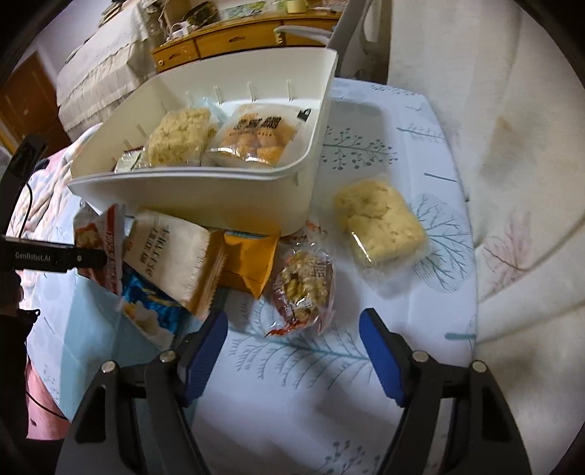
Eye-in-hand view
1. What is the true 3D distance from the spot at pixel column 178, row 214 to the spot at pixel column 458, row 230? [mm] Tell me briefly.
They're about 266 millimetres apart.
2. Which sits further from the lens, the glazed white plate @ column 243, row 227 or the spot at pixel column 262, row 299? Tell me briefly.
This image doesn't seem to have a glazed white plate in it.
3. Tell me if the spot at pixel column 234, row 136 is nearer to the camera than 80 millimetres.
no
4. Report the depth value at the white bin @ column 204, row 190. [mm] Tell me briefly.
Approximately 133 millimetres.
